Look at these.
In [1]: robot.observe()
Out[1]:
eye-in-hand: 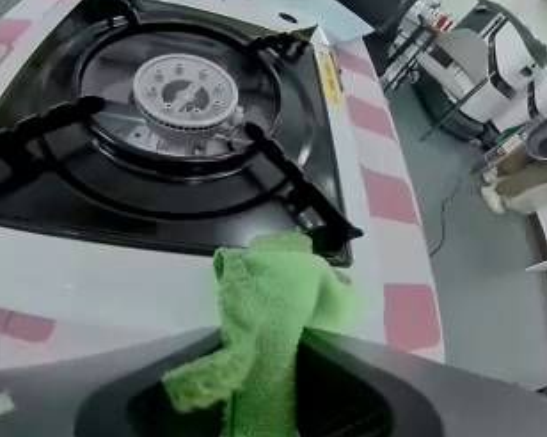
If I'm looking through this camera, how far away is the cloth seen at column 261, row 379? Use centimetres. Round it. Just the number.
8

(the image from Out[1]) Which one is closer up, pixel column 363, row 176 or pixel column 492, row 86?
pixel column 363, row 176

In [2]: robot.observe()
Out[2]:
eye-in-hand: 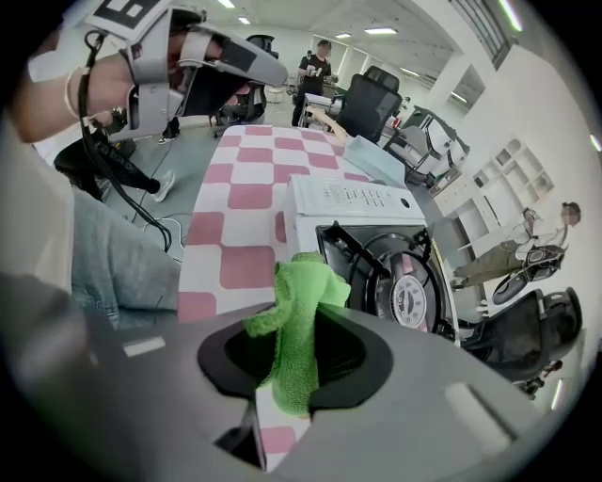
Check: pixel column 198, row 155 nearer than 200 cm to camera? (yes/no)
yes

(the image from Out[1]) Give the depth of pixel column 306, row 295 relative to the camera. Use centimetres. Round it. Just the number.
10

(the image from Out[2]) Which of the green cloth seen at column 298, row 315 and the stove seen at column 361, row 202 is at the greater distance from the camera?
stove

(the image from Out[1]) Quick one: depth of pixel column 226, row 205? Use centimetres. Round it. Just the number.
13

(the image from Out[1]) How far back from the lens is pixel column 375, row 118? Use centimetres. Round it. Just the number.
37

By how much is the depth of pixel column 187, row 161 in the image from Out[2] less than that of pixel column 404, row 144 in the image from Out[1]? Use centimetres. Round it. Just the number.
50

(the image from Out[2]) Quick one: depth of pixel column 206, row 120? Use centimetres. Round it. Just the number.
166

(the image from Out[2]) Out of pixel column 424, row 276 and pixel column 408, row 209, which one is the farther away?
pixel column 408, row 209

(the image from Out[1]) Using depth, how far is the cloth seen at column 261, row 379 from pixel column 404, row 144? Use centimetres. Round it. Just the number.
194

